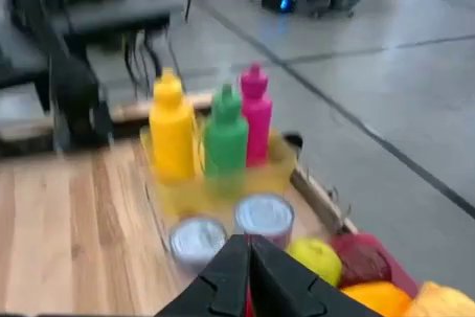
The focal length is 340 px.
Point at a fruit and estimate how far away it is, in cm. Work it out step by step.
Pixel: (311, 251)
Edge pixels: (294, 239), (340, 272)
Size in the image = √((340 − 294)² + (272 − 239)²) = 57 px
Physical size ≈ 6.2 cm
Depth = focal length × physical size ÷ size in the image = 340 × 6.2 ÷ 57 = 37.0 cm
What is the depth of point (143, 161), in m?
0.70
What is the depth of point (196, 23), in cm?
441.3
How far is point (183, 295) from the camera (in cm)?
6.6
